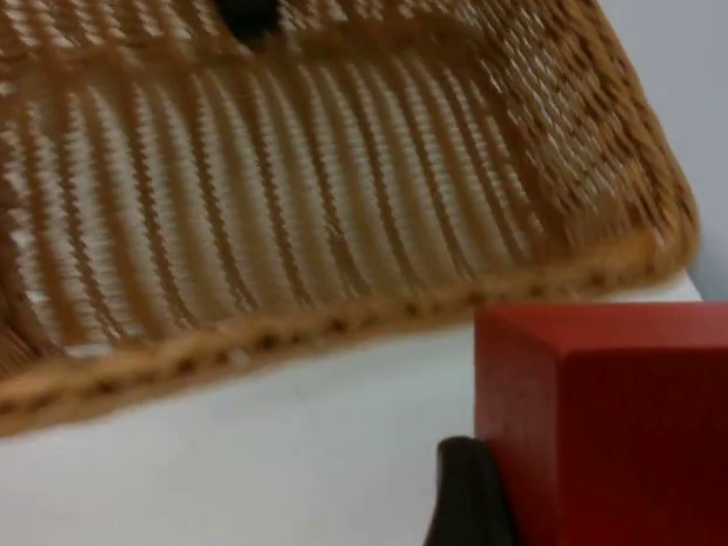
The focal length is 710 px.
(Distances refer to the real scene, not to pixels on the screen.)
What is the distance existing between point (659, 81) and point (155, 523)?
53.0 centimetres

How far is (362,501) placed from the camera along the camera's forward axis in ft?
1.526

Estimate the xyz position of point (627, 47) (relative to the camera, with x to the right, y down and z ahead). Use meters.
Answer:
(0.235, -0.201, 0.651)

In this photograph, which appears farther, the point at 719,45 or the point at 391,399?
the point at 719,45

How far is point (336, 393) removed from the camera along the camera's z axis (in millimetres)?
495

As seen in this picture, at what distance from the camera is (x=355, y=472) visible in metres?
0.473

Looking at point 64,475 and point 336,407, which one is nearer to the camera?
point 64,475

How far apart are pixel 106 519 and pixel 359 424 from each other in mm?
168

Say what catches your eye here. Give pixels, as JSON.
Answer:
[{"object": "red block", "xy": [613, 426]}]

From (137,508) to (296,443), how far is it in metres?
0.105

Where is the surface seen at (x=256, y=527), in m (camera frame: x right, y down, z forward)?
(-0.067, 0.159, 0.444)

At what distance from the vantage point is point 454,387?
51.7 cm

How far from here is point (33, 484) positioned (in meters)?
0.429

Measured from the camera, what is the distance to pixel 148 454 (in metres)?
0.451

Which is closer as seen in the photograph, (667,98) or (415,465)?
(415,465)

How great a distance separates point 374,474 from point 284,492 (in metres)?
0.061

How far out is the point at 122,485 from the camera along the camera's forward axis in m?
0.439

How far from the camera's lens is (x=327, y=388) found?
0.495 m
